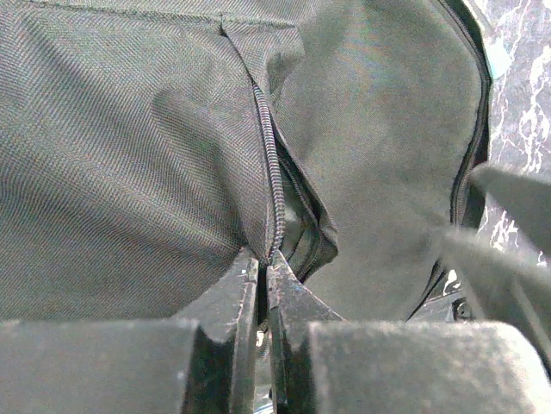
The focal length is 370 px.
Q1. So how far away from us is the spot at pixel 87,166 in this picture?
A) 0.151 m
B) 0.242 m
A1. A) 0.151 m

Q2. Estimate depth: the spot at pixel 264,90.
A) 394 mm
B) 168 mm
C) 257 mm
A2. B) 168 mm

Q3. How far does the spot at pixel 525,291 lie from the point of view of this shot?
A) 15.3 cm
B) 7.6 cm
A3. A) 15.3 cm

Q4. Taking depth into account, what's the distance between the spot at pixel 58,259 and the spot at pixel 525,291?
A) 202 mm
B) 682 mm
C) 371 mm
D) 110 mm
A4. A) 202 mm

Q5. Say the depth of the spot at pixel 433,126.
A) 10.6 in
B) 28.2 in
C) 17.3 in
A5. A) 10.6 in

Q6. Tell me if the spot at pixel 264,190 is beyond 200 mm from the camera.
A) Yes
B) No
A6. B) No

